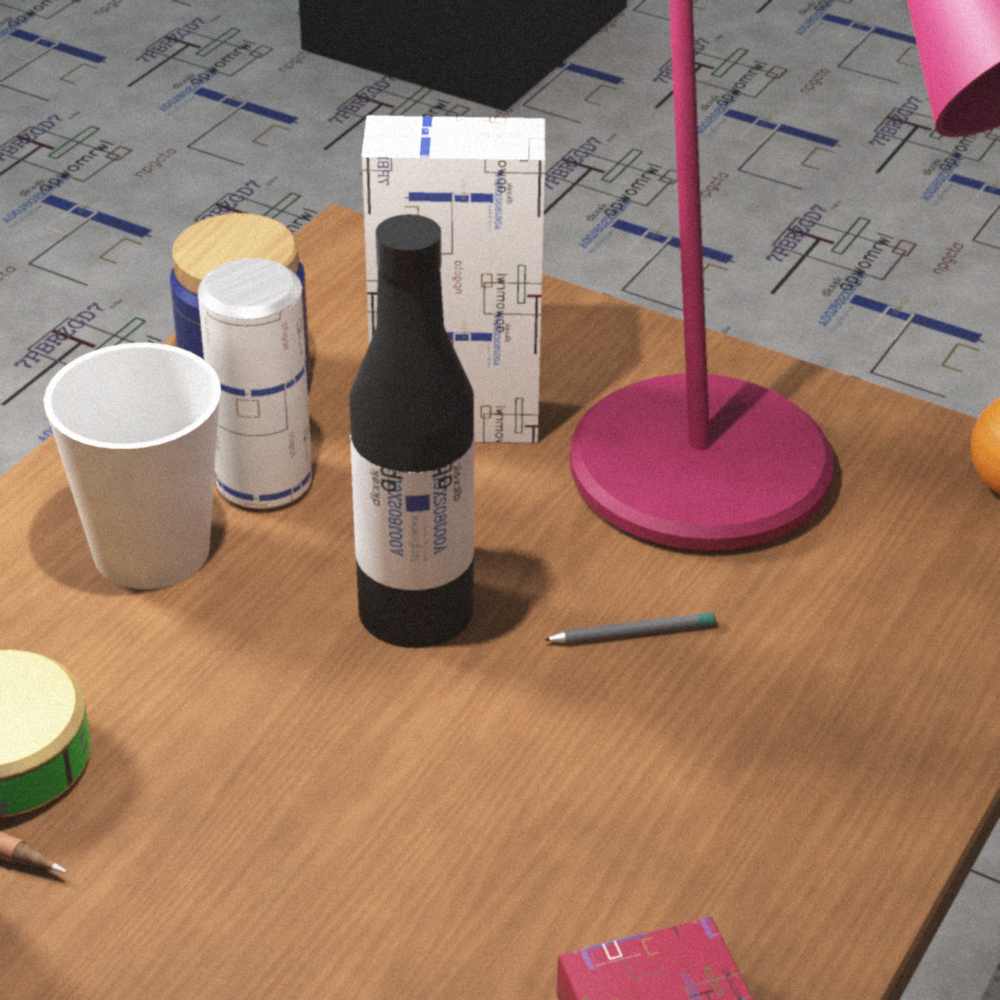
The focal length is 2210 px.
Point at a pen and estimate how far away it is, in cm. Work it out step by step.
Pixel: (634, 628)
Edges: (545, 639), (715, 618)
Size in the image = sqrt((715 - 545)^2 + (639 - 618)^2) = 171 px
True size: about 8.8 cm
Depth = focal length * true size / size in the image = 2210 * 8.8 / 171 = 113.7 cm
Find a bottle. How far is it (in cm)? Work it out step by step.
Pixel: (412, 452)
Edges: (351, 430), (473, 430)
Size in the image = 473 - 351 = 122 px
True size: about 5.8 cm
Depth = focal length * true size / size in the image = 2210 * 5.8 / 122 = 105.1 cm
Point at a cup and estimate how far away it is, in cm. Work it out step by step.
Pixel: (140, 483)
Edges: (123, 585), (134, 344)
Size in the image = sqrt((134 - 123)^2 + (585 - 344)^2) = 241 px
True size: about 12.6 cm
Depth = focal length * true size / size in the image = 2210 * 12.6 / 241 = 115.5 cm
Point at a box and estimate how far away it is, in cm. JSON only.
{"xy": [479, 246], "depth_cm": 117.1}
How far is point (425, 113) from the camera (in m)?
2.952
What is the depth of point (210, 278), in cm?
114.3
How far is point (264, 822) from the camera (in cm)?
103.4
